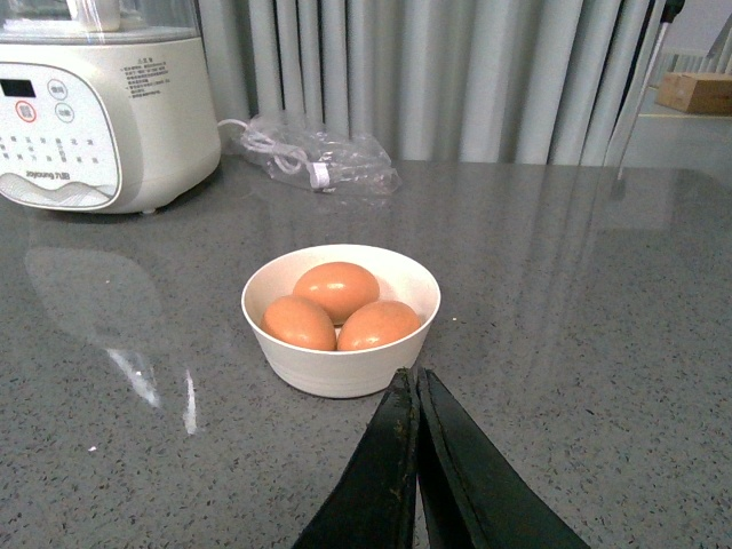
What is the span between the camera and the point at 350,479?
0.067 meters

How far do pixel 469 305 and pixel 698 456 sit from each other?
0.163 metres

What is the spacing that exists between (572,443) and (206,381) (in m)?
0.209

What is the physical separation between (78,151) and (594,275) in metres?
0.474

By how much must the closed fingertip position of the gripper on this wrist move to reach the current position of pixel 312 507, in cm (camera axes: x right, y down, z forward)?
(-3.2, 8.0, 10.4)

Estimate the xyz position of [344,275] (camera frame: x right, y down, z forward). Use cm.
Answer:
(-1.4, -0.3, 29.6)

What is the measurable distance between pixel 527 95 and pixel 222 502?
0.641 m

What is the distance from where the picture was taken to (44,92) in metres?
0.388

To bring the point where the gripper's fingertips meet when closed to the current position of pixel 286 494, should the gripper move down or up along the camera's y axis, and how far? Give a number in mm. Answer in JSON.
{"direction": "down", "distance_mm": 77}

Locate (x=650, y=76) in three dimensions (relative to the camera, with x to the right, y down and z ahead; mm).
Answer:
(390, -282, 621)

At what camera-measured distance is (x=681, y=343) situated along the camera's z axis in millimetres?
309

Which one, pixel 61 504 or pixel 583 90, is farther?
pixel 583 90

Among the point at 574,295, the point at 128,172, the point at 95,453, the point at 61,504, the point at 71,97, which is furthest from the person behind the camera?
the point at 128,172

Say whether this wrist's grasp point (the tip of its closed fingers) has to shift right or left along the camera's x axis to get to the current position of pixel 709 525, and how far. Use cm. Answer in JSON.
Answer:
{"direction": "right", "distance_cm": 14.4}

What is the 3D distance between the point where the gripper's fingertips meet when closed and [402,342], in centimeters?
13.5

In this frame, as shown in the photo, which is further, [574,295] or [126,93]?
[126,93]

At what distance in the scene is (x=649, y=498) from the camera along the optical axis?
0.210 meters

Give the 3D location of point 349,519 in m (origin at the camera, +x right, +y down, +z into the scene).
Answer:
(-0.002, 0.032, 0.060)

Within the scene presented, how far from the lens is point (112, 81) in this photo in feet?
1.300

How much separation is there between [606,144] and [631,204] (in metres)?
0.164

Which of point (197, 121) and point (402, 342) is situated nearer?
point (402, 342)

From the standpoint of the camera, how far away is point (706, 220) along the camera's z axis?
1.631 ft

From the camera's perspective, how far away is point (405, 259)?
12.16 inches

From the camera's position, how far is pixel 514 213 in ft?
1.662

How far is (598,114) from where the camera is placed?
0.633 metres

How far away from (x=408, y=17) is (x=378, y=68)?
74 millimetres

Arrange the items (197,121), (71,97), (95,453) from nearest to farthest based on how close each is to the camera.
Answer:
1. (95,453)
2. (71,97)
3. (197,121)
